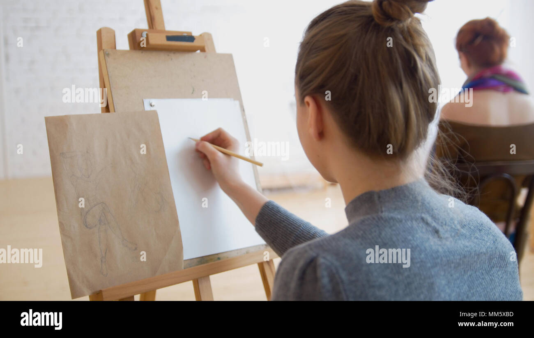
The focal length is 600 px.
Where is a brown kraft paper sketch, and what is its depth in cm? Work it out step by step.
Location: (112, 199)
Endpoints: (99, 114), (126, 282)
Size in pixels = sqrt((126 - 99)^2 + (282 - 114)^2) = 170 px
Actual size ≈ 37.4 cm
Distance = focal length * actual size / size in pixels = 600 * 37.4 / 170 = 132.0 cm
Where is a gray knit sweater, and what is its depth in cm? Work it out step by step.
Location: (392, 252)
Endpoints: (258, 232), (514, 254)
Size in pixels = sqrt((514 - 258)^2 + (254 - 232)^2) = 257 px
Actual size ≈ 41.4 cm
Distance = focal length * actual size / size in pixels = 600 * 41.4 / 257 = 96.7 cm
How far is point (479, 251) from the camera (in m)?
1.004
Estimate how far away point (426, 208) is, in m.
0.997
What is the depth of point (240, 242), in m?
1.502
